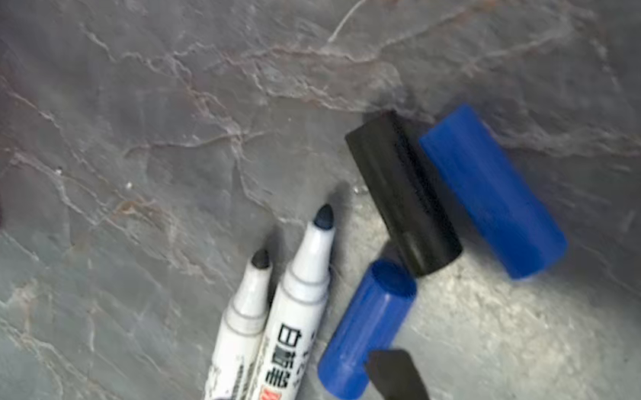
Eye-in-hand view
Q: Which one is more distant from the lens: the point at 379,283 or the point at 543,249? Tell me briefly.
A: The point at 379,283 is further away.
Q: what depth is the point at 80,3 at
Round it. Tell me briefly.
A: Close to 15cm.
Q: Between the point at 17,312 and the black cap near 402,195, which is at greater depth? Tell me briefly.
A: The more distant is the point at 17,312.
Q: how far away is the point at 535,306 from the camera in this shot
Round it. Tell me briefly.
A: 12cm.
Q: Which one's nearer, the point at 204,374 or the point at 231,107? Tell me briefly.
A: I'd say the point at 231,107.
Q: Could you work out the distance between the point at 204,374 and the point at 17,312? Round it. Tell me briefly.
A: Best guess: 10cm.
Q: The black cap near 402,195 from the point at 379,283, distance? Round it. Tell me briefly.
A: I get 2cm.
